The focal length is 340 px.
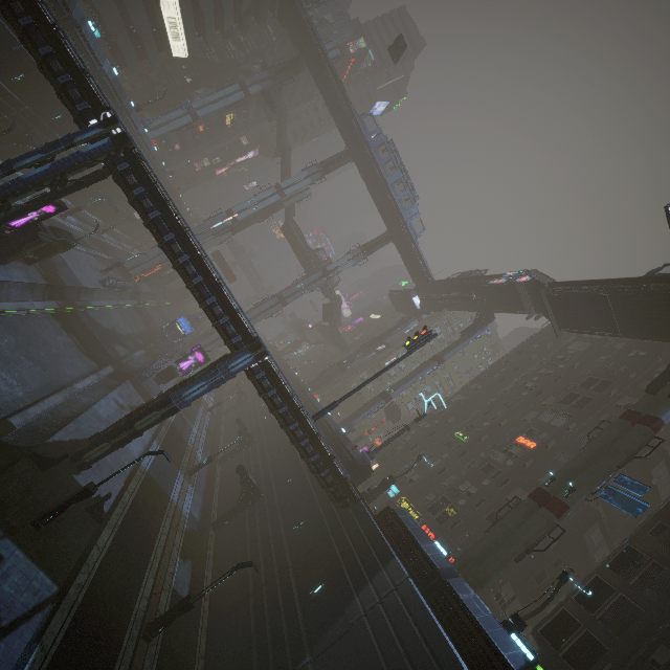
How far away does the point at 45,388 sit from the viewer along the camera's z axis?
21641 mm

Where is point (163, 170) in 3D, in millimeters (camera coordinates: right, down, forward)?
(-28549, -27501, 55875)

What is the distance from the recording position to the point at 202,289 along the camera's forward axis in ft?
62.9

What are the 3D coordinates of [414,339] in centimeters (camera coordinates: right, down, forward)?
(547, 33, 2317)

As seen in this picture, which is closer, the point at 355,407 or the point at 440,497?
the point at 440,497

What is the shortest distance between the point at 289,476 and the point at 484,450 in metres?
21.5

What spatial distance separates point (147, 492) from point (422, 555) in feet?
60.5

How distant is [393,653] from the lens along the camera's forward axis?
14.3 meters

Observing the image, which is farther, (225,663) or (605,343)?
(605,343)

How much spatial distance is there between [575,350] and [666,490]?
647 inches

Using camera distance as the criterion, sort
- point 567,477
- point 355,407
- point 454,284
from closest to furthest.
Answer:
point 567,477, point 454,284, point 355,407

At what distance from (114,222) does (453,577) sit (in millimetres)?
74689

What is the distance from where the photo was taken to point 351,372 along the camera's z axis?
77375 mm

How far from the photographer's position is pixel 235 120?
73.9 meters

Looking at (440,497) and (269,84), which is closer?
(440,497)

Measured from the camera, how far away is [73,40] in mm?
26922

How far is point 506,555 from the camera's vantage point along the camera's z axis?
19703 mm

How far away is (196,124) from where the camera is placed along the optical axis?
66.7 metres

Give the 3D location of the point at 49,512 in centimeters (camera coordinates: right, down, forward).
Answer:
(-1207, 751, 1418)

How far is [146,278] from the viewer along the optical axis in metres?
60.4

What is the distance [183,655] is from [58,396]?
1645cm

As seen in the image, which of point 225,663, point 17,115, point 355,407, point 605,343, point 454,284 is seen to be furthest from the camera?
point 355,407

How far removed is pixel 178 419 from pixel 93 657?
2498 cm
